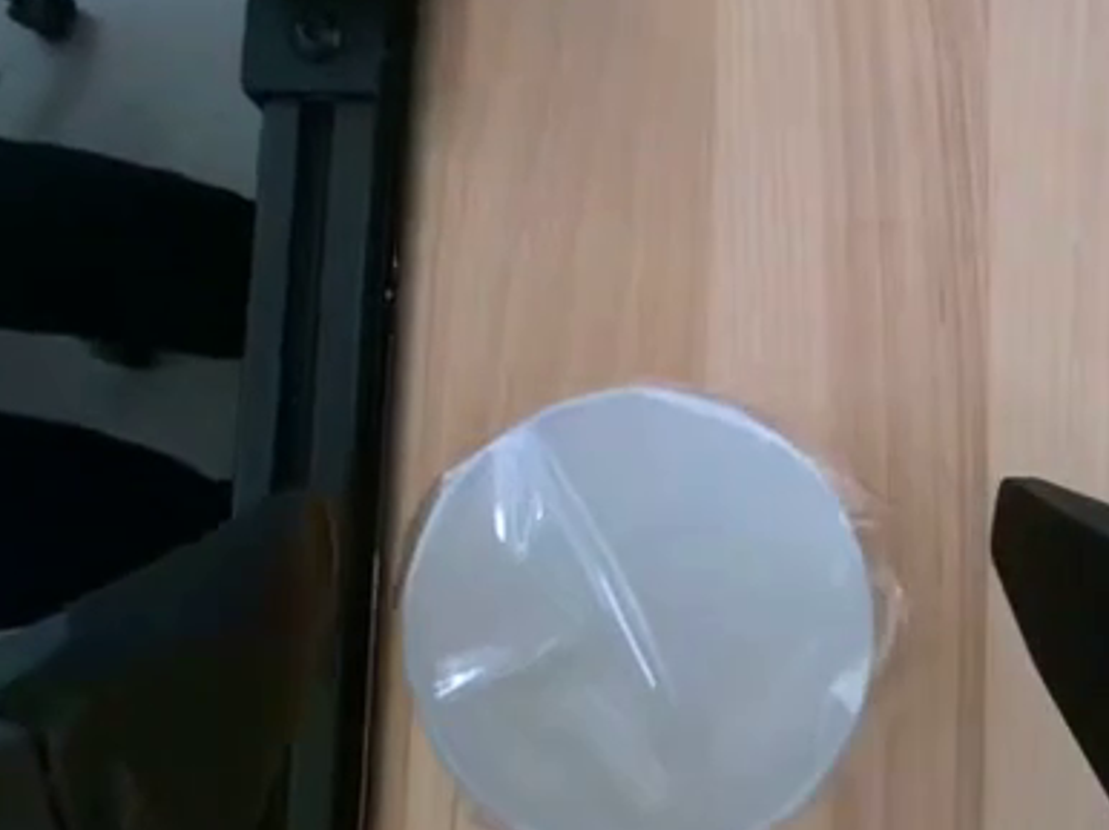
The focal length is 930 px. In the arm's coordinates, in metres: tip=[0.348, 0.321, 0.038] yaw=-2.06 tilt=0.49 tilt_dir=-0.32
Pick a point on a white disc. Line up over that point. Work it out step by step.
White disc: at (639, 627)
Where the gripper would land: (673, 531)
Gap right in the image ≈ -0.003 m
Gap up in the image ≈ -0.007 m
Image right, in the arm's axes = (cos(yaw), sin(yaw)) = (cos(-2.06), sin(-2.06)) = (-0.470, -0.883)
Image up, in the arm's axes = (-sin(yaw), cos(yaw)) = (0.883, -0.470)
Move = gap right × image right + gap up × image up = -0.003 × (-0.470, -0.883) + (-0.007) × (0.883, -0.470) = (-0.005, 0.006) m
Target = tip + move = (0.348, 0.321) + (-0.005, 0.006) = (0.343, 0.327) m
Distance to move = √((-0.005)² + 0.006²) = 0.008 m
Already lined up (within 0.02 m)? 0.008 < 0.02, so yes
